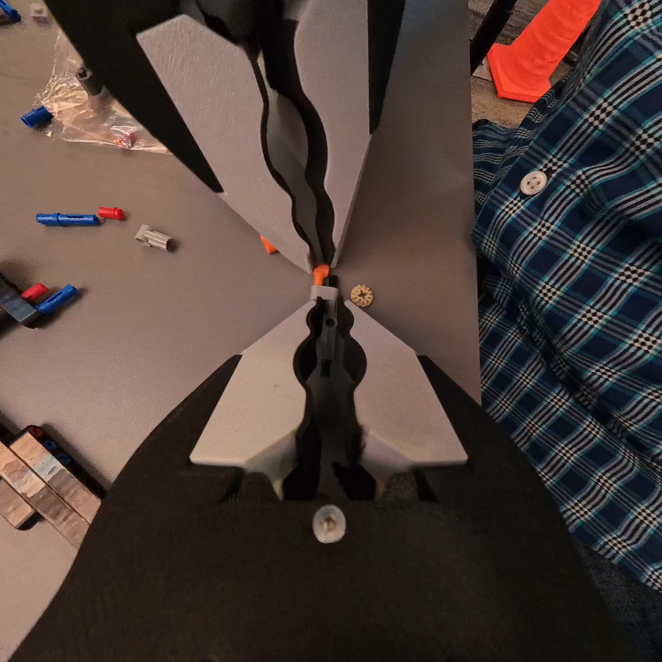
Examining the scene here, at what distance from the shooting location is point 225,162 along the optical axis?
0.09m

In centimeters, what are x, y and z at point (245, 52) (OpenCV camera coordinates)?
(-2.4, -7.6, 7.6)

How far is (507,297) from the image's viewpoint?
19.0 cm

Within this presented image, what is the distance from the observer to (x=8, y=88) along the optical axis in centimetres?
14.8

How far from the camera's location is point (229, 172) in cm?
9.5

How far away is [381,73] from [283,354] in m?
0.10

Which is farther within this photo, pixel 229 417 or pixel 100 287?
pixel 100 287

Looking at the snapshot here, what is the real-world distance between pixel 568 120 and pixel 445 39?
0.18m

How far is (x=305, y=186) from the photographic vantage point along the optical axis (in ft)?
0.56

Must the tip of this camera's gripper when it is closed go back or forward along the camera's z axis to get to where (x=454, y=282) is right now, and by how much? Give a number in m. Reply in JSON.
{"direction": "forward", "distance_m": 0.022}

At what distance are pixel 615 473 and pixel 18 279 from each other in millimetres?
317

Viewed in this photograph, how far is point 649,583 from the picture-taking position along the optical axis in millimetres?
136

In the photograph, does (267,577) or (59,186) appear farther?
(59,186)

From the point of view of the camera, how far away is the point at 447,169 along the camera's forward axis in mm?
194

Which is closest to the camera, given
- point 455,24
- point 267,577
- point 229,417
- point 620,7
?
point 267,577

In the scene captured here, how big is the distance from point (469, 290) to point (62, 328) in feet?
0.71

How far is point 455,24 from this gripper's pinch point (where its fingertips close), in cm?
27.1

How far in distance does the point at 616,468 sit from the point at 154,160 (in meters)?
0.30

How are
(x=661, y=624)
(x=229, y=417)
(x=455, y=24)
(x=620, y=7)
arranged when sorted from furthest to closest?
1. (x=455, y=24)
2. (x=661, y=624)
3. (x=620, y=7)
4. (x=229, y=417)

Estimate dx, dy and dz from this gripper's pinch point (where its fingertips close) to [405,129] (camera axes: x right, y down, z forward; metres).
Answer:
(0.052, -0.126, 0.043)

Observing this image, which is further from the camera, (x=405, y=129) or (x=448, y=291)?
(x=405, y=129)

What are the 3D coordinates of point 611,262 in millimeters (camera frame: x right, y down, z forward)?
(123, -30, 122)

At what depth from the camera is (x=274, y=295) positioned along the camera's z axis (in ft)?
0.49

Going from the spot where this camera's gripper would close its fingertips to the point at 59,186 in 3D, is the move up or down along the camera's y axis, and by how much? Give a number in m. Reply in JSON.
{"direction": "up", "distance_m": 0.059}

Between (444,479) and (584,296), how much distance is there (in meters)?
0.12

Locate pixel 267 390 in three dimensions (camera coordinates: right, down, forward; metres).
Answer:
(-0.019, 0.017, 0.081)

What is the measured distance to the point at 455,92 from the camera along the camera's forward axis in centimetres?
21.2
